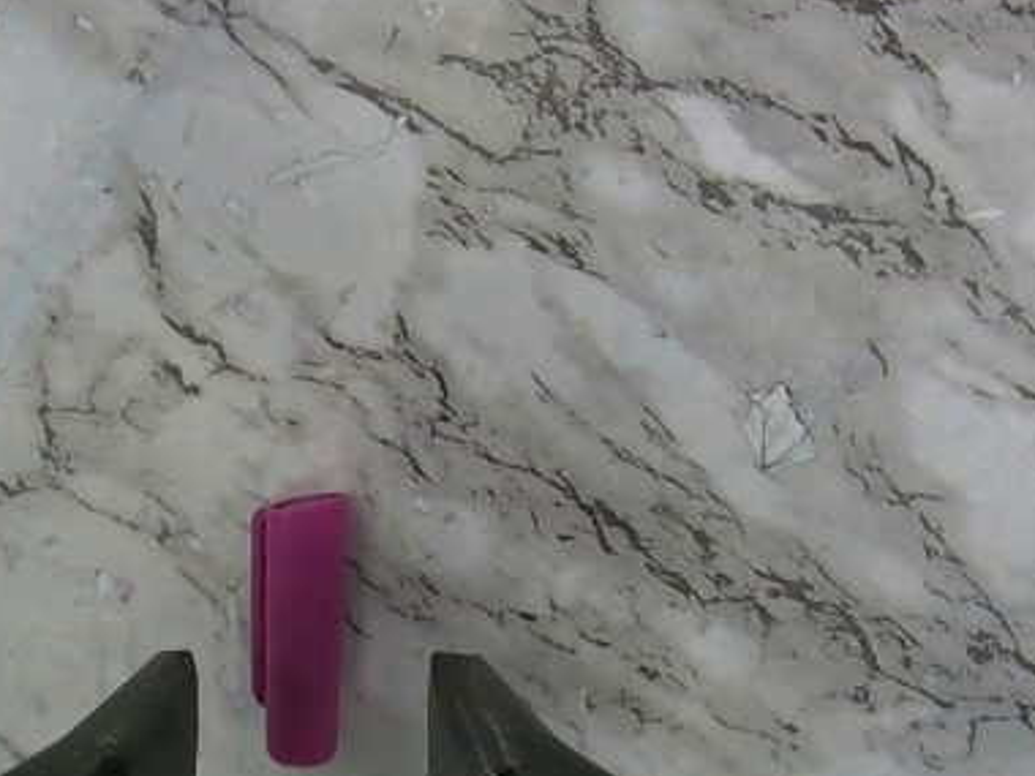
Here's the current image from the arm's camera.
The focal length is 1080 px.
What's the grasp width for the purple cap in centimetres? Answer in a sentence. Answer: The real width of the purple cap is roughly 1.4 centimetres.
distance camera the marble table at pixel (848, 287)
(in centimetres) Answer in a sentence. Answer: The camera is separated from the marble table by 13.6 centimetres.
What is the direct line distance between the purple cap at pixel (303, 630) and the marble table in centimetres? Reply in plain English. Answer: Straight-line distance, the purple cap to the marble table: 8.6 centimetres.
